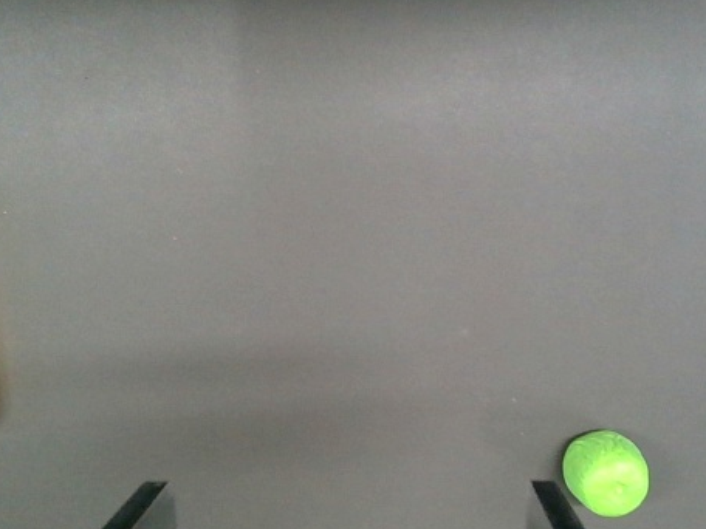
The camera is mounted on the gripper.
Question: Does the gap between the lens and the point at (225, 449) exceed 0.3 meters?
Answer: yes

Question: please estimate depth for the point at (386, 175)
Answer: 0.561 meters

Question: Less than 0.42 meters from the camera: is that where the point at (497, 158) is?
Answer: no

